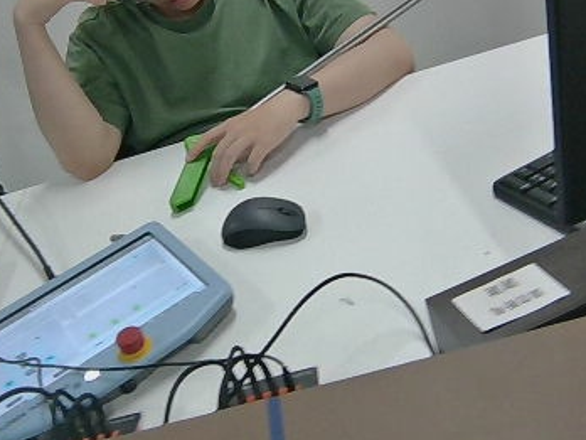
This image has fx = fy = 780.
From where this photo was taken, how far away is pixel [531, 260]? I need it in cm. Somewhere near 70.2 cm.
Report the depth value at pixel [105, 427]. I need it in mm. Around 698 mm.
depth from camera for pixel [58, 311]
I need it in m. Estimated at 0.887 m.
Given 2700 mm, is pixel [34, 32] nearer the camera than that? Yes.
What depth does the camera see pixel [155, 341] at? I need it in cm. Roughly 79.9 cm.
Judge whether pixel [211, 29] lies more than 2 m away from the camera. No.
